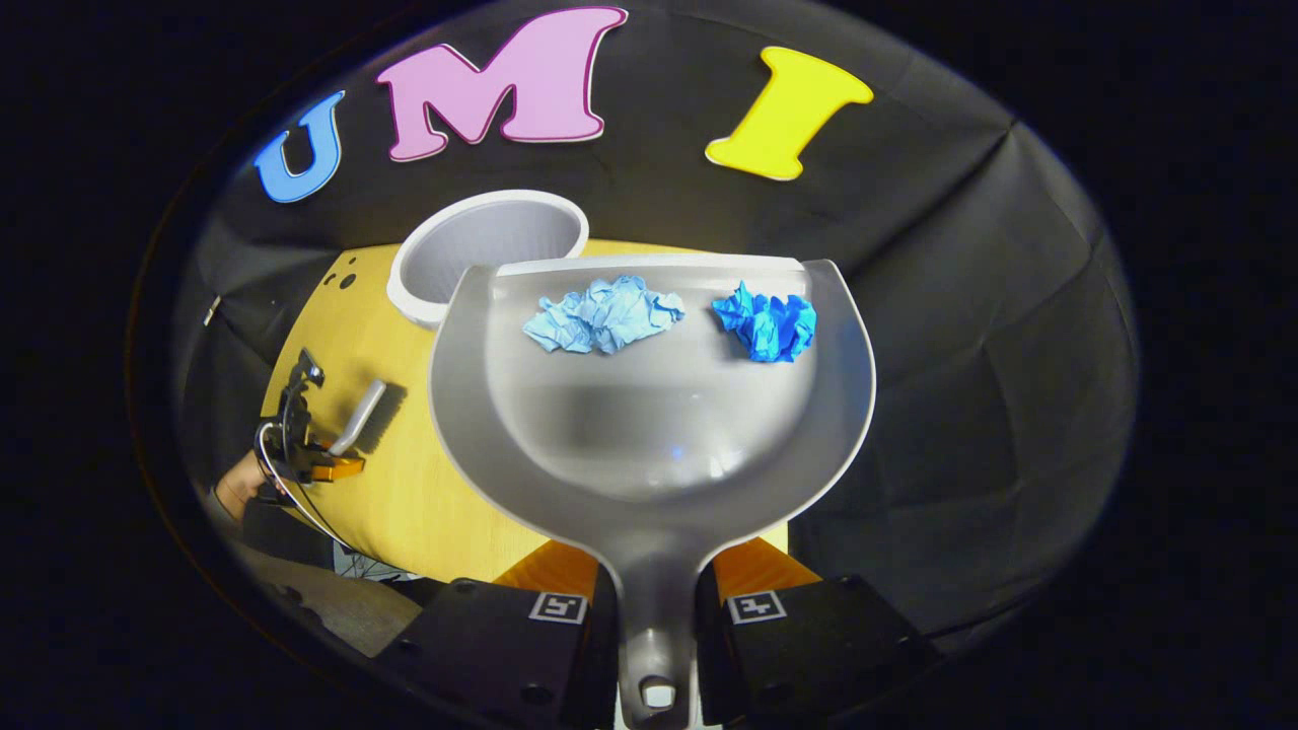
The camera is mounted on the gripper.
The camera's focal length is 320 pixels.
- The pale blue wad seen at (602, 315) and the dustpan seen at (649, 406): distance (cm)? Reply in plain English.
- Straight-line distance, the pale blue wad seen at (602, 315) to the dustpan seen at (649, 406): 5.5 centimetres.
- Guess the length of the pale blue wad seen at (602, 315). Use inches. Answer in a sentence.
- At its longest, the pale blue wad seen at (602, 315) measures roughly 3.1 inches.
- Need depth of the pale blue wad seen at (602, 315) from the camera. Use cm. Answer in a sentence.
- The pale blue wad seen at (602, 315) appears at a camera distance of 15.7 centimetres.
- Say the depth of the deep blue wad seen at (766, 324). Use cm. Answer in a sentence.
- The estimated depth of the deep blue wad seen at (766, 324) from the camera is 14.7 centimetres.
